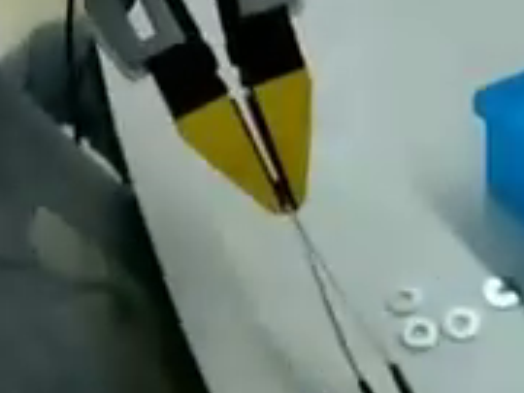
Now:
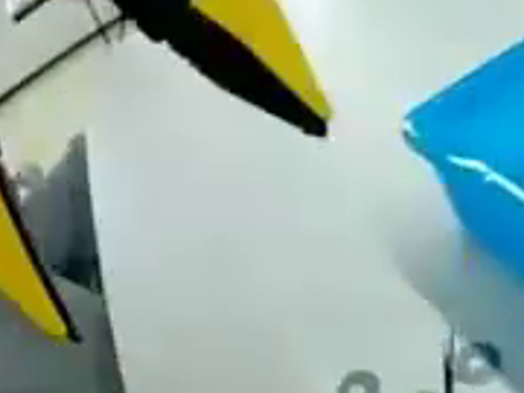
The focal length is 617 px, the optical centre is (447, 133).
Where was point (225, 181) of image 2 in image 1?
hidden
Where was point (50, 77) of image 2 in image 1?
out of view
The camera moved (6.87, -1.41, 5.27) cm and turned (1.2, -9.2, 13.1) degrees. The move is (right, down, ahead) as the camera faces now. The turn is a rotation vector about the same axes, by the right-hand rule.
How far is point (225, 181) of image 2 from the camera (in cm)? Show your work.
In image 1: hidden, so can't triangulate
Depth by eye ≈ 32.9 cm
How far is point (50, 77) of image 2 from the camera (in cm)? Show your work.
In image 1: out of view, so can't triangulate
Depth by eye ≈ 351.0 cm
